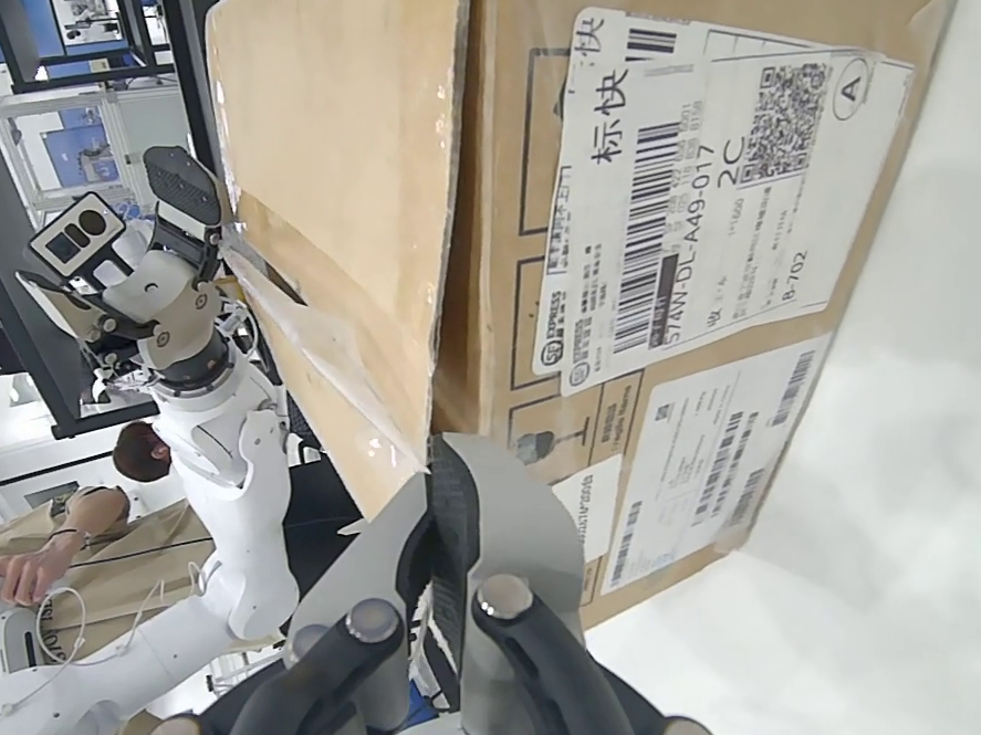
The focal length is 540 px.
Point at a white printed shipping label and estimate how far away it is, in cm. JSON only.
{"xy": [713, 193], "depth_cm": 13.3}
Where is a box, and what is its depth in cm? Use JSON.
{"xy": [338, 140], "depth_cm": 14.4}
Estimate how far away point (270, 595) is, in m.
0.639
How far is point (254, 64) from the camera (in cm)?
20.1
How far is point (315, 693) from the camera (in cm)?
7.2
